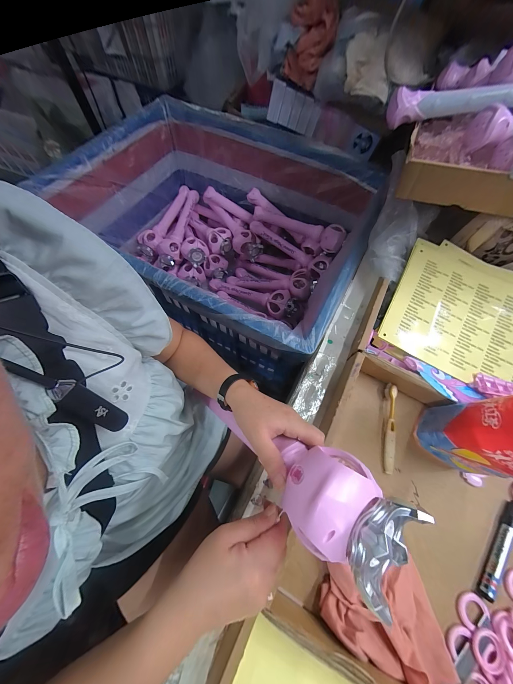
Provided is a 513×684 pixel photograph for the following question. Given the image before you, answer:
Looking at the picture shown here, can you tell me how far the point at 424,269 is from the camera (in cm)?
42.8

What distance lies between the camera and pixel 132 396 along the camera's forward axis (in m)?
0.237

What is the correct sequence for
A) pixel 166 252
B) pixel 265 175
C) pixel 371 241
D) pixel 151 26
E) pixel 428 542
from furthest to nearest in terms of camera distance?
pixel 151 26
pixel 166 252
pixel 265 175
pixel 371 241
pixel 428 542

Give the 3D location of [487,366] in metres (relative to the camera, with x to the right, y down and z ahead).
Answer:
(0.392, 0.041, 0.389)

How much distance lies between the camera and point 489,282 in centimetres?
42.4

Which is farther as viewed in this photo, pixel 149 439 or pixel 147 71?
pixel 147 71

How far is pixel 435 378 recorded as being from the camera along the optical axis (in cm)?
37.6

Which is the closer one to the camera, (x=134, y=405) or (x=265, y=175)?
(x=134, y=405)

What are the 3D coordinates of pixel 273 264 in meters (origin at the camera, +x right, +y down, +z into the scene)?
(0.068, -0.316, 0.938)

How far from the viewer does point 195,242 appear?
0.853 meters

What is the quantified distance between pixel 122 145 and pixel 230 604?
3.346ft

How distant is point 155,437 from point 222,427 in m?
0.219

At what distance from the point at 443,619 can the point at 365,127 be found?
990 millimetres

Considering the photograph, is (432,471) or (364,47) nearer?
(432,471)

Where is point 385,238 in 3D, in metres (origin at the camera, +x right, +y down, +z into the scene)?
(0.254, -0.204, 0.451)

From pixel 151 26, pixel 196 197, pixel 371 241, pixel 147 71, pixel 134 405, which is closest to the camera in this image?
pixel 134 405

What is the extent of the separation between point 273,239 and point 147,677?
3.039 feet

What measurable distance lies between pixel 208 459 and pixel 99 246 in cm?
40.7

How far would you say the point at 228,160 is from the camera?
2.522ft

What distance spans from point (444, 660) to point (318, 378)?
0.354 meters

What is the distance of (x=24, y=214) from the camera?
13.9cm

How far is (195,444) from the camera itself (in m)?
0.405

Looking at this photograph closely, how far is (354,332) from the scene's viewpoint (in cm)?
44.9
